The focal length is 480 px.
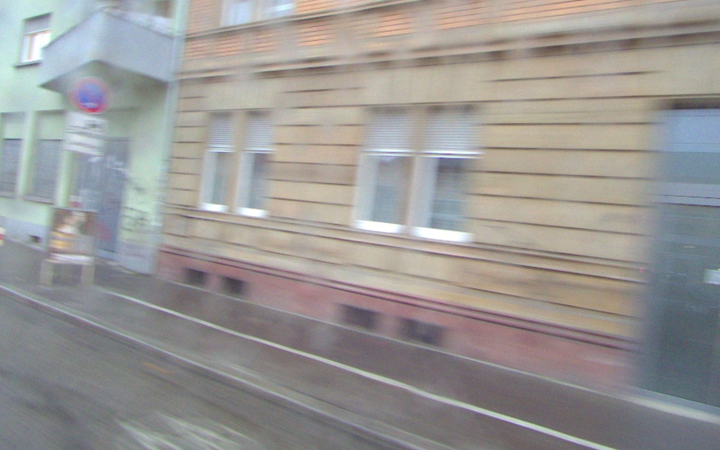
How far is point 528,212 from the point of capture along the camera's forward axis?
612cm

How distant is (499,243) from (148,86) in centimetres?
861

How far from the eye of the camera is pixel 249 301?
8556mm

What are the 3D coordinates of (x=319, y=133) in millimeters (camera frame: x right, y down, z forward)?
(-686, -1476, 8114)

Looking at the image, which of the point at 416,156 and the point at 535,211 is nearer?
the point at 535,211

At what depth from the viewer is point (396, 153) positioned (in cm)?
752

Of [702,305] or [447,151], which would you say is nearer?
[702,305]

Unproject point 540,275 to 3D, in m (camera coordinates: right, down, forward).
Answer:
(2.30, 0.61, 5.99)

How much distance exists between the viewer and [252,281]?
28.3 ft

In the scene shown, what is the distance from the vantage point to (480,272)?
20.9 ft

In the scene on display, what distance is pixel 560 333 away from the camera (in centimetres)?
572

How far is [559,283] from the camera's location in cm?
582

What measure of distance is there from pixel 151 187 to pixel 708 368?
10281mm

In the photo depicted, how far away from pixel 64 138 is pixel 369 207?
17.4 ft

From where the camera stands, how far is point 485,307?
20.6 feet

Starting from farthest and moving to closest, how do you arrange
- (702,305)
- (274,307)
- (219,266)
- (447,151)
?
1. (219,266)
2. (274,307)
3. (447,151)
4. (702,305)

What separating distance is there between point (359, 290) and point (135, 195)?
6.33m

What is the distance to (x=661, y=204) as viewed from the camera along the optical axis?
5.50 meters

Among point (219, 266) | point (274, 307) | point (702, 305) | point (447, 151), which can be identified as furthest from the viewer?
point (219, 266)

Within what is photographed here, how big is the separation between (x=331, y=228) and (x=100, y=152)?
4392 millimetres

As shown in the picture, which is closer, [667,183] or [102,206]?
[667,183]

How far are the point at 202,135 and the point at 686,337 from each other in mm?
8755

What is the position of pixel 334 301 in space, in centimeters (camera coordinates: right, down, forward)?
(-41, 117, 758)
